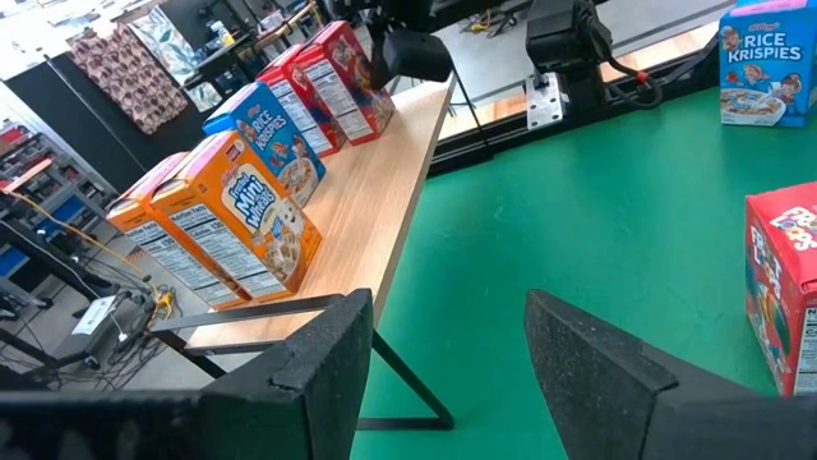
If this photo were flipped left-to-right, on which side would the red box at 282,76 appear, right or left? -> right
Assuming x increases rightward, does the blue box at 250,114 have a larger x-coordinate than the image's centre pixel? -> no
